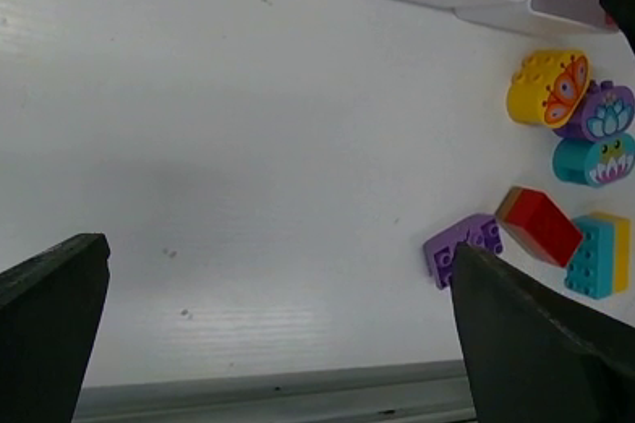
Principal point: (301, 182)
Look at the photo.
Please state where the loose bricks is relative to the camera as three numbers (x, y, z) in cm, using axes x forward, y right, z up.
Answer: [47.9, 18.0, -3.3]
